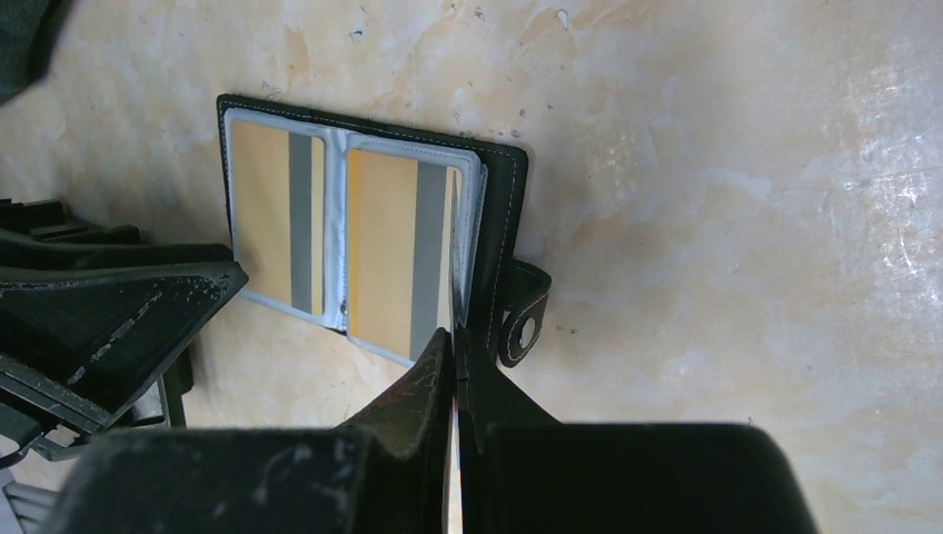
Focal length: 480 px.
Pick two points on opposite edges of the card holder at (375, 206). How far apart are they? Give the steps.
Actual size ≈ 9.9 cm
Edges: (354, 342), (395, 126)
Apparent size = √((395 - 354)² + (342 - 126)²) = 220 px
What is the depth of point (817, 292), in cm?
14.2
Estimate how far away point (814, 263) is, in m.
0.140
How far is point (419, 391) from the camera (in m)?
0.093
